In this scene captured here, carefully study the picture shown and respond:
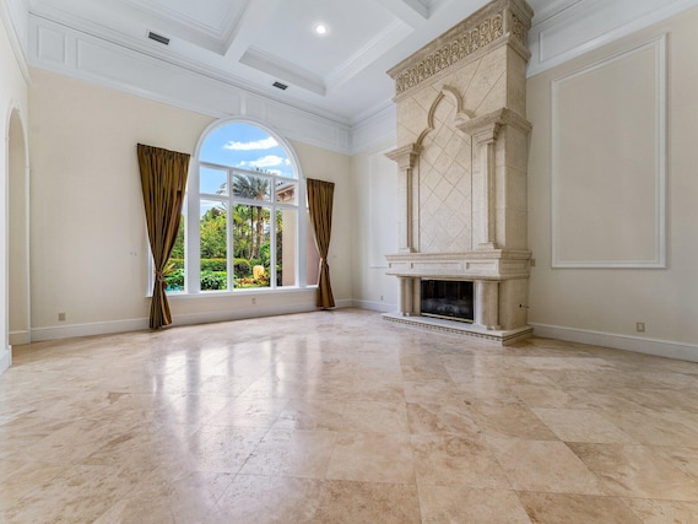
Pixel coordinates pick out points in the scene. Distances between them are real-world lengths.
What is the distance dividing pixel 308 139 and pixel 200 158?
8.06 feet

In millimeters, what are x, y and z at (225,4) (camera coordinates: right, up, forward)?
(-1770, 3701, 4715)

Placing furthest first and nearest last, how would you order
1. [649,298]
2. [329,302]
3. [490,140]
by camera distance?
[329,302]
[490,140]
[649,298]

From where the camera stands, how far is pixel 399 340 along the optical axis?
4.48 metres

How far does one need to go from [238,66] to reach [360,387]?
19.1 feet

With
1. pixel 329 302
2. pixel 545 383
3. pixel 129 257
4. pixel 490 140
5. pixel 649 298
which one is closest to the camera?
pixel 545 383

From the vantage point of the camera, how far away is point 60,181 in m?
4.79

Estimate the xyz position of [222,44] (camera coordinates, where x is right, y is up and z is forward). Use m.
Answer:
(-2.08, 3.60, 5.44)

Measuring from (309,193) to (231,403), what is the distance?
18.1ft

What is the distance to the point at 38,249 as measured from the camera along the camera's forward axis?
4628 mm

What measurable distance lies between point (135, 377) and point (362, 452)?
247 centimetres

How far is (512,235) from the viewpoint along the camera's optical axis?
4537 mm

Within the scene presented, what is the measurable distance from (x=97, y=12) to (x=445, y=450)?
679 centimetres

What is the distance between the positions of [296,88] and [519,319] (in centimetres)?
585

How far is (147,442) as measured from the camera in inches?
78.1

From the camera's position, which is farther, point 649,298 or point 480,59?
point 480,59

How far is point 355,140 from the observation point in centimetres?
808

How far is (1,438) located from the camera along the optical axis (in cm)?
206

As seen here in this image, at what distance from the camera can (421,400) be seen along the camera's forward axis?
2517 mm

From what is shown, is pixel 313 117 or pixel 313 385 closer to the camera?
pixel 313 385

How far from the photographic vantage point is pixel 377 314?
22.3 feet

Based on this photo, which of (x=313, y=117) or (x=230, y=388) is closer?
(x=230, y=388)

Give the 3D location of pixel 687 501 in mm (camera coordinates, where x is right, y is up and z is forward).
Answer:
(1513, -1067, 1403)
